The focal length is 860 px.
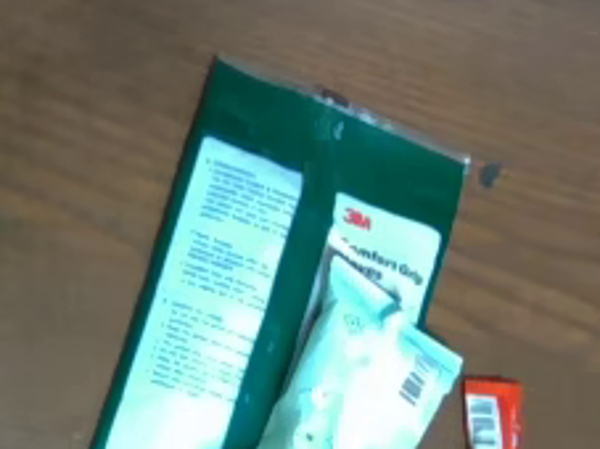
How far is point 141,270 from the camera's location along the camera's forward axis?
0.387 metres

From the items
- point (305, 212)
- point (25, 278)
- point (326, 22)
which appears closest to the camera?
point (25, 278)

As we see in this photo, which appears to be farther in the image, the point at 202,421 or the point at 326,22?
the point at 326,22

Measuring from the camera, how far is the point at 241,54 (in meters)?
0.430

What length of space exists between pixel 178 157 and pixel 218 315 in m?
0.078

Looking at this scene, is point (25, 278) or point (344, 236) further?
point (344, 236)

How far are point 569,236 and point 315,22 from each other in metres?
0.176

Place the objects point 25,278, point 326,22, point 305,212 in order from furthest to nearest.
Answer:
point 326,22, point 305,212, point 25,278

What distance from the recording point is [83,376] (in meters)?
0.367

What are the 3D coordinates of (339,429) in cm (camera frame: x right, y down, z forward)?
(1.5, 8.8, 37.7)

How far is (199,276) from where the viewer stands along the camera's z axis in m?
0.386

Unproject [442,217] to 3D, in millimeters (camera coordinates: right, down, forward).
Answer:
(67, -3, 455)

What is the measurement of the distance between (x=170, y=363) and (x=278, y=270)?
0.067 meters

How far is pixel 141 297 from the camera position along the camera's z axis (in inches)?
15.15

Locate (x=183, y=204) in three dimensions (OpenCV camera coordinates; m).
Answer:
(-0.054, -0.009, 0.393)

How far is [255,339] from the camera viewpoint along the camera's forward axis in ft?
1.278

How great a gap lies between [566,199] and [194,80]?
21.3 centimetres

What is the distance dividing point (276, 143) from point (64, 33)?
0.113 m

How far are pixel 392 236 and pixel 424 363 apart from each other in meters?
0.063

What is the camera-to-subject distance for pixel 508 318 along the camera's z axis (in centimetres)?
47.0

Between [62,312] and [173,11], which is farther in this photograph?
[173,11]

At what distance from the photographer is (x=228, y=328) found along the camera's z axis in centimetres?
38.6

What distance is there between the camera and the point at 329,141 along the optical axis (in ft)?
1.419
